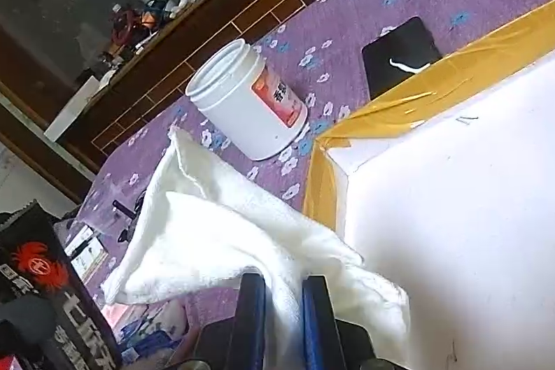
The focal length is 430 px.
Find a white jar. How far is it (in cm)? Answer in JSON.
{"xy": [233, 87], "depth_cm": 40.4}
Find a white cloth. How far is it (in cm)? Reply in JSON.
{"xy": [206, 226], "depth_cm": 13.7}
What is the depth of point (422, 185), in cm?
27.3
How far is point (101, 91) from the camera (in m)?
1.421
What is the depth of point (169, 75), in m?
1.358
